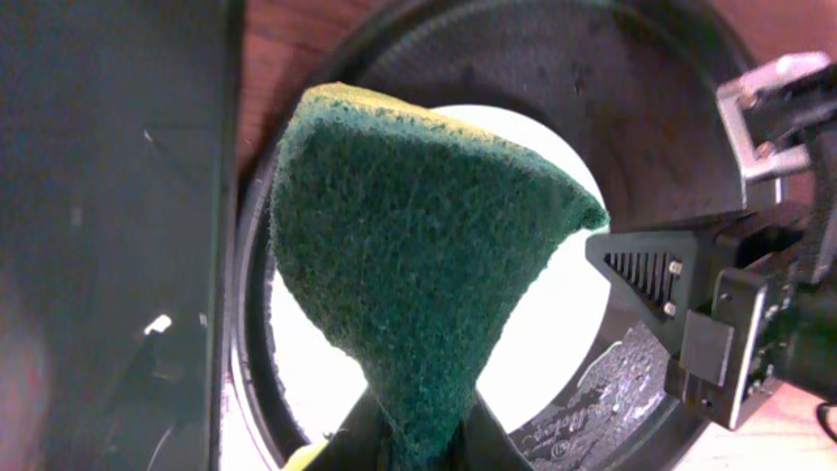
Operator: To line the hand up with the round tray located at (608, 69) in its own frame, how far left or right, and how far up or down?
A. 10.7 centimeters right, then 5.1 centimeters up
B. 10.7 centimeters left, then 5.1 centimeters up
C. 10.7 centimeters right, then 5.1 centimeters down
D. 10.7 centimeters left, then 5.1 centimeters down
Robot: A
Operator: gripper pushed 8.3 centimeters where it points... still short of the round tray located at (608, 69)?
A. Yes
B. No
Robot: A
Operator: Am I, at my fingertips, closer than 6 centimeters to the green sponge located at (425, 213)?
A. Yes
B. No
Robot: A
